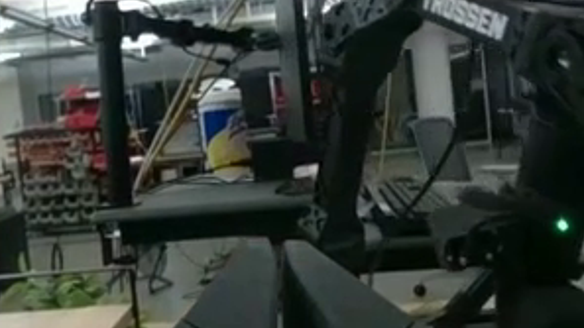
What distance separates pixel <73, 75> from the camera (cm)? 474.4 centimetres
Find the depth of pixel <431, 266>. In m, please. 1.151 metres
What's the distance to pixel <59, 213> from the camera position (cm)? 425.1 centimetres
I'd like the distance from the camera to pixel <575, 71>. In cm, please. 44.3 centimetres
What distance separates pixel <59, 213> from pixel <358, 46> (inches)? 158.1 inches
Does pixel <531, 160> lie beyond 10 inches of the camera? Yes
